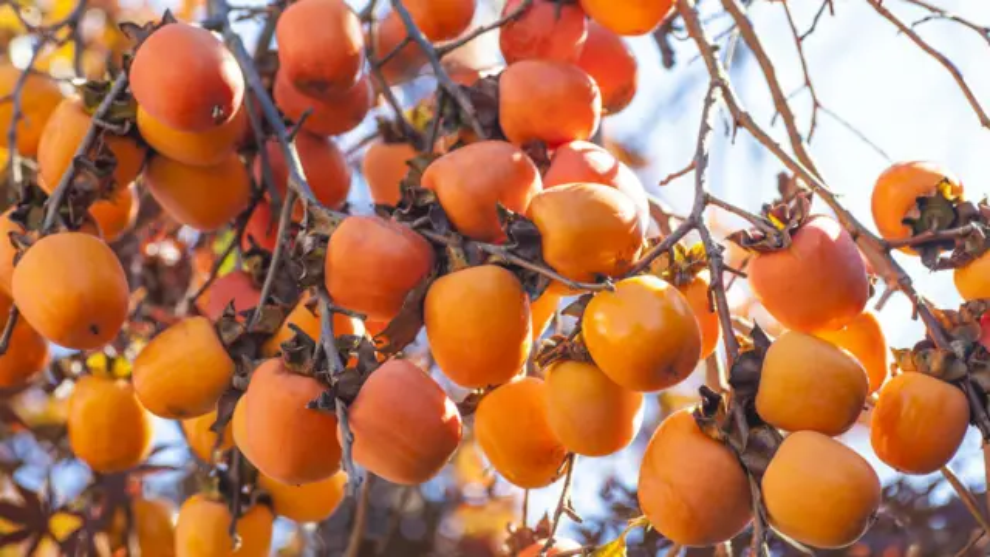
Prompt: Is pixel <795, 468> or is pixel <50, 314> the farther one from the camera?
Response: pixel <50, 314>

Prompt: distance from camera to the persimmon located at <692, 485>? (in centimetres) Just the number.
Response: 85.4

Prompt: what depth is pixel <501, 293> at
(in centimetres) Just the number.
Response: 88.3

Prompt: I want to know how far pixel <780, 273> is from the camera. (in centimetres) Just the number.
Response: 91.5

Prompt: How far is pixel <795, 468> from the persimmon located at <692, 485>? (in centimetres) Just the number.
Response: 5.5

